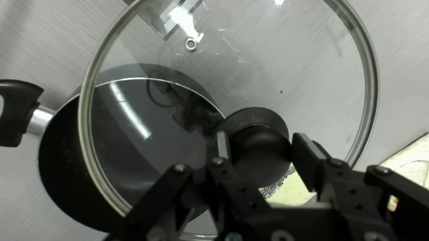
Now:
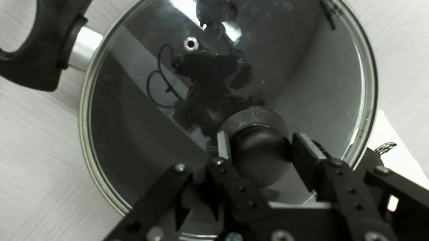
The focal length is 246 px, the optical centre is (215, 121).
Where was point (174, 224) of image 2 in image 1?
on the gripper
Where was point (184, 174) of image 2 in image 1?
on the gripper
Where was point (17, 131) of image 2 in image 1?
out of view
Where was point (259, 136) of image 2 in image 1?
moved
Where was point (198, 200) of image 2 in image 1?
on the gripper
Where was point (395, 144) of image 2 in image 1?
hidden
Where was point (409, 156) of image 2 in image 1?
hidden
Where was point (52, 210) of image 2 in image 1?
[23, 206]
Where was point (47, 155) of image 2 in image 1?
[19, 168]
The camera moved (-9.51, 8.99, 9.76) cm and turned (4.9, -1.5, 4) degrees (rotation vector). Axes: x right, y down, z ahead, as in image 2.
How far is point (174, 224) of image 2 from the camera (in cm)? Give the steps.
In image 1: it moves with the camera, so can't triangulate
Depth by eye: about 10.0 cm
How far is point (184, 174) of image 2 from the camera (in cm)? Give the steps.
In image 1: it moves with the camera, so can't triangulate
Depth by eye: about 11.3 cm
